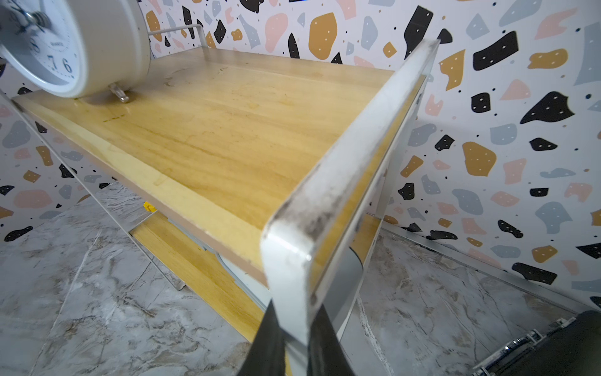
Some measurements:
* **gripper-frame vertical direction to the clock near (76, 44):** up
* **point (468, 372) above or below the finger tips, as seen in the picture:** below
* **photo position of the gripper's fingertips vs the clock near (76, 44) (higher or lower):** lower
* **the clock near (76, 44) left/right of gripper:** left
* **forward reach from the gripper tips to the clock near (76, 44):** 82 millimeters
